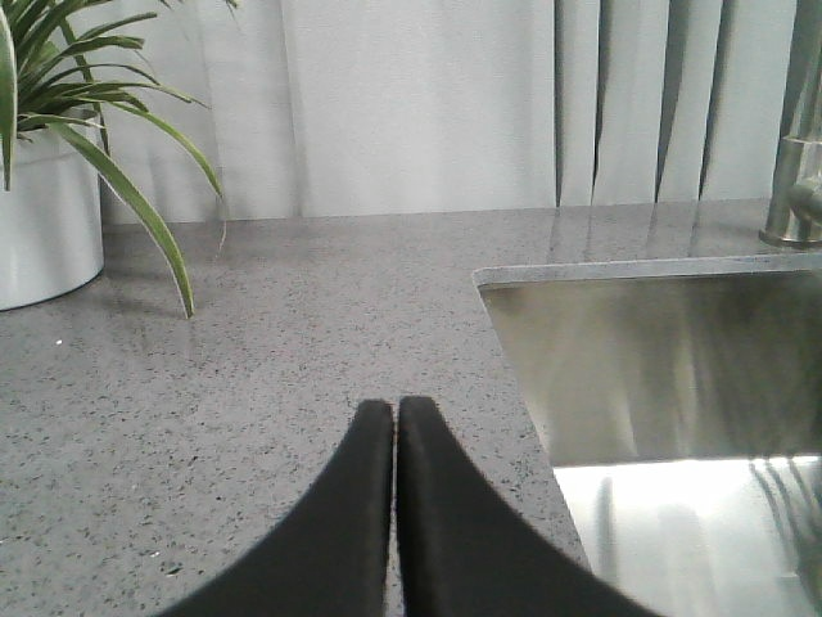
fingertip-to-white pot lateral offset: left: 0.252 m
